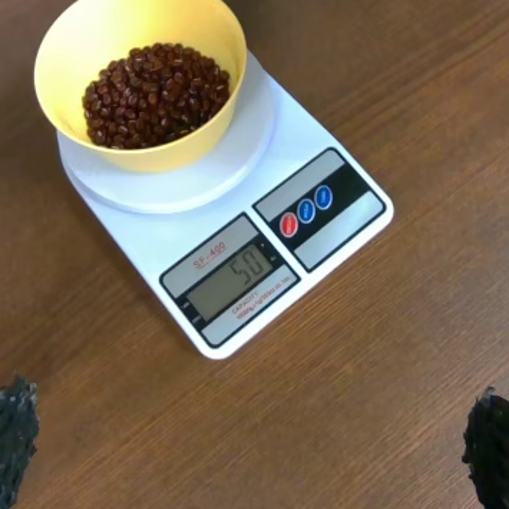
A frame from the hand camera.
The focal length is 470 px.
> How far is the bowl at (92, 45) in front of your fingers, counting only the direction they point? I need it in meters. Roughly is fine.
0.25 m
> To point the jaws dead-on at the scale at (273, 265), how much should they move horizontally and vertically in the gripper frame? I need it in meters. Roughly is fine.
0.01 m to the right, then 0.06 m down
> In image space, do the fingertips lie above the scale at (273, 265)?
no
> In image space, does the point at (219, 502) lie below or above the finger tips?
below
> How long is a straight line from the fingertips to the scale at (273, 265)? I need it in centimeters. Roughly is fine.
19 cm
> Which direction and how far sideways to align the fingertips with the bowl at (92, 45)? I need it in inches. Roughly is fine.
4 in to the left
